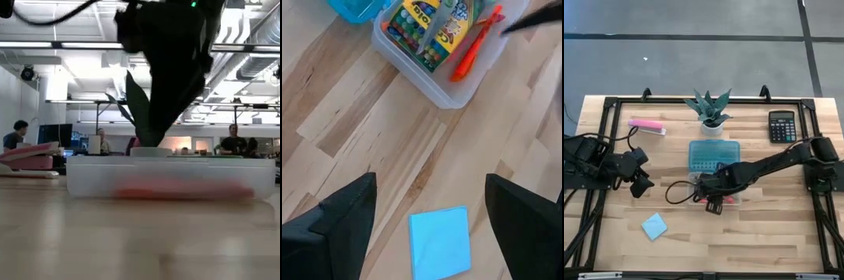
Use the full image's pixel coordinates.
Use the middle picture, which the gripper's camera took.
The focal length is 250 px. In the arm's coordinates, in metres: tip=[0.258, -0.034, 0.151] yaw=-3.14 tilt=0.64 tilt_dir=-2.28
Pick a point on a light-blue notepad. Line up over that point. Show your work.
Light-blue notepad: at (440, 242)
Going straight down, the gripper lands at: (353, 178)
Offset right in the picture ≈ 0.103 m
Offset up in the picture ≈ -0.076 m
Picture right, in the arm's axes = (cos(yaw), sin(yaw)) = (cos(-3.14), sin(-3.14)) = (-1.000, -0.002)
Picture up, in the arm's axes = (-sin(yaw), cos(yaw)) = (0.002, -1.000)
Move = offset right × picture right + offset up × picture up = 0.103 × (-1.000, -0.002) + (-0.076) × (0.002, -1.000) = (-0.103, 0.076) m
New position = tip + move = (0.258, -0.034) + (-0.103, 0.076) = (0.155, 0.042) m
Length of the move = √((-0.103)² + 0.076²) = 0.128 m
Already lined up (within 0.02 m)? 0.128 ≥ 0.02, so no
